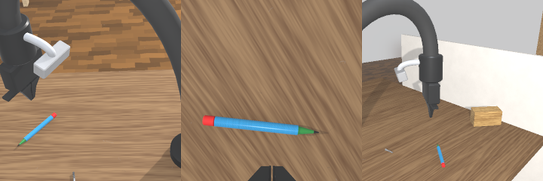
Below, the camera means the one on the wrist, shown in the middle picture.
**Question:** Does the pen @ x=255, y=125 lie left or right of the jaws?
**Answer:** Left

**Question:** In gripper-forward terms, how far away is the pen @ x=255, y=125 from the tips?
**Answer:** Approximately 0.118 metres

